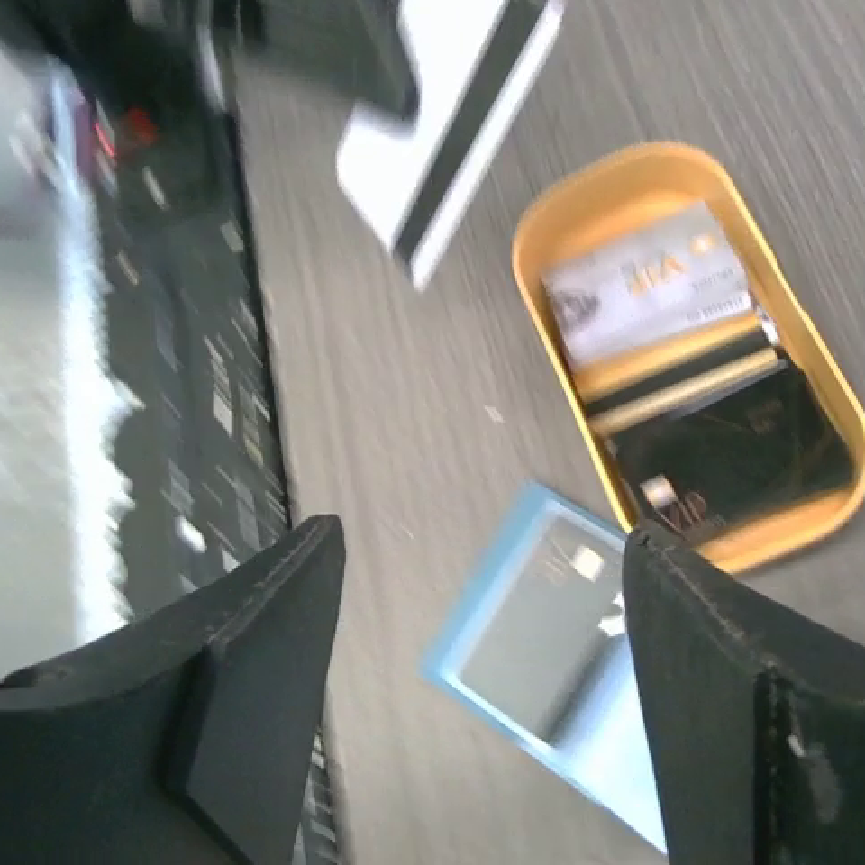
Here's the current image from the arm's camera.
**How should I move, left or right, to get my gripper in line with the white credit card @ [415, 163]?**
left

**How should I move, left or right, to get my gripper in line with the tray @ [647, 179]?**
right

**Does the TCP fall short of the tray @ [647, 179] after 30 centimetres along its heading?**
no

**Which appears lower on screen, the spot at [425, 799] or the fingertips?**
the spot at [425, 799]

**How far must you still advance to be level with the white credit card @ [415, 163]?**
127 millimetres

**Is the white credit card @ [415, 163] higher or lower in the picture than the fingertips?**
higher

